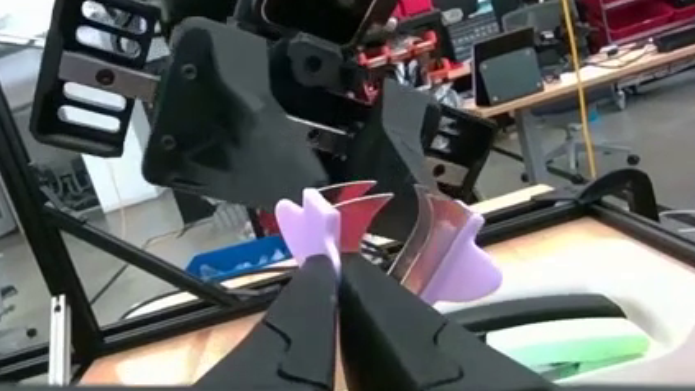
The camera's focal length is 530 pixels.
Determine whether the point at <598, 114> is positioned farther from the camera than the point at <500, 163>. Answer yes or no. Yes
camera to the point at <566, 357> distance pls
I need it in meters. 0.422
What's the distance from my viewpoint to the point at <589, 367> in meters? 0.424
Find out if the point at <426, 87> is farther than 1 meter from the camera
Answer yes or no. Yes
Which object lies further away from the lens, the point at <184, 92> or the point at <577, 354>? point at <577, 354>
